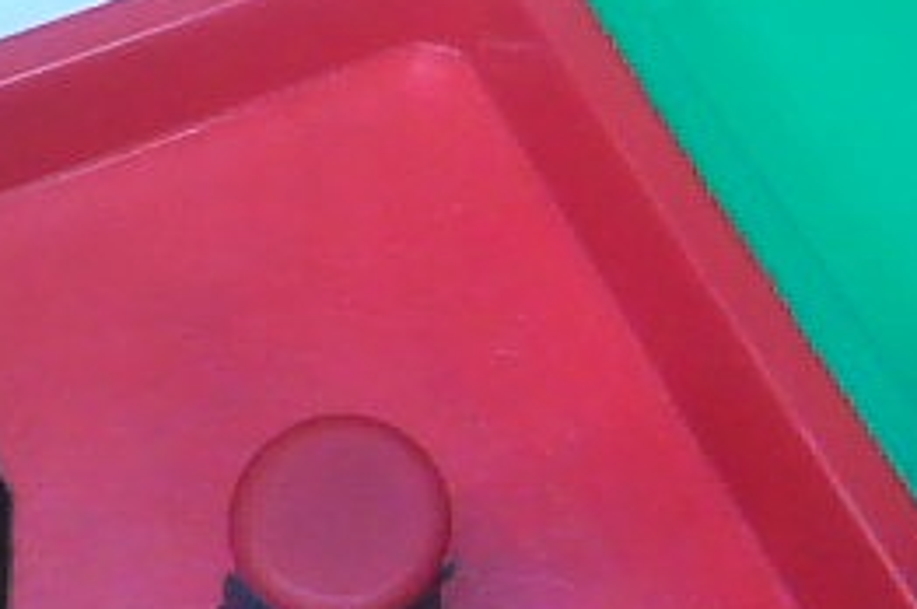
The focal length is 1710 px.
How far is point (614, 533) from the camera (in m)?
0.372
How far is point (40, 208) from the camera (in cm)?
40.5
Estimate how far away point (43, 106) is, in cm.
39.7
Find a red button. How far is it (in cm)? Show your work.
Position in the image: (337, 516)
Edges: (264, 600), (417, 446)
Apparent span = √((417 − 264)² + (600 − 446)²) = 217 px
Actual span ≈ 3.6 cm
Depth = focal length × actual span ÷ apparent span = 1710 × 3.6 ÷ 217 = 28.4 cm
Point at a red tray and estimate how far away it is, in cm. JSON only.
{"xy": [355, 166], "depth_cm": 41.9}
